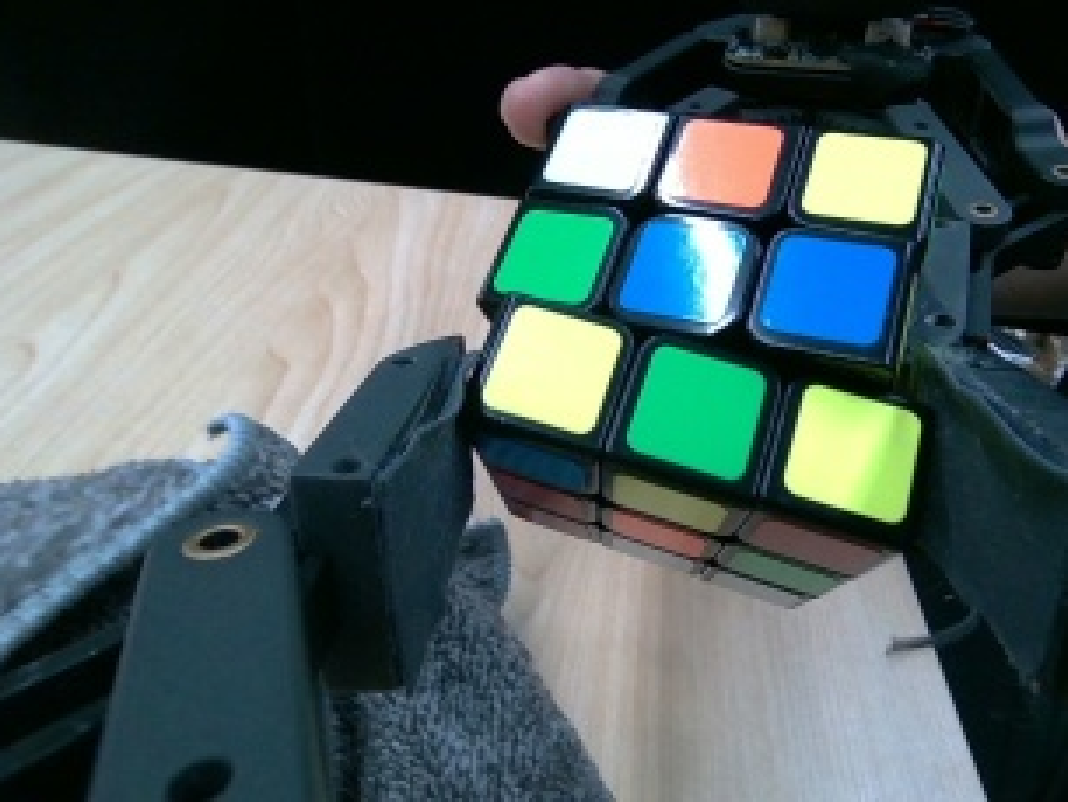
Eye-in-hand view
From where the picture was taken, the cube is about 10.8 centimetres away.
The real-world width of the cube is close to 5.3 centimetres.
